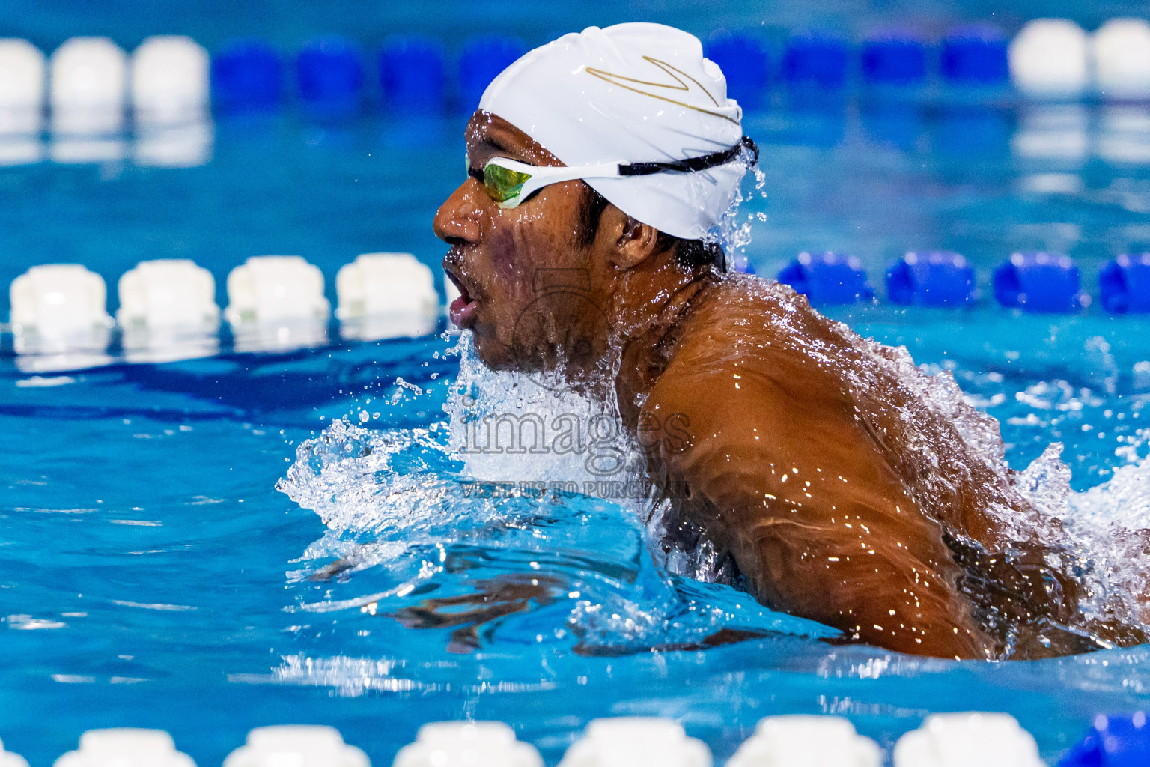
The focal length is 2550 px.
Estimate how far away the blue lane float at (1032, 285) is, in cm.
889.1
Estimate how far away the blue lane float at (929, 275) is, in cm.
888.3
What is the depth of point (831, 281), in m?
8.71
